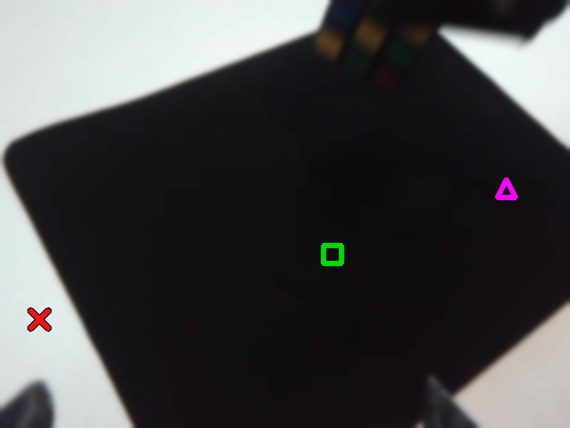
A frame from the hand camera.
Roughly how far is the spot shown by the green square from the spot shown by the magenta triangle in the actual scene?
about 14.4 cm
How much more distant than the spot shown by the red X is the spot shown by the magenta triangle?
about 8.2 cm
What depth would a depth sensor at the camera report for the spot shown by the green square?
about 34.3 cm
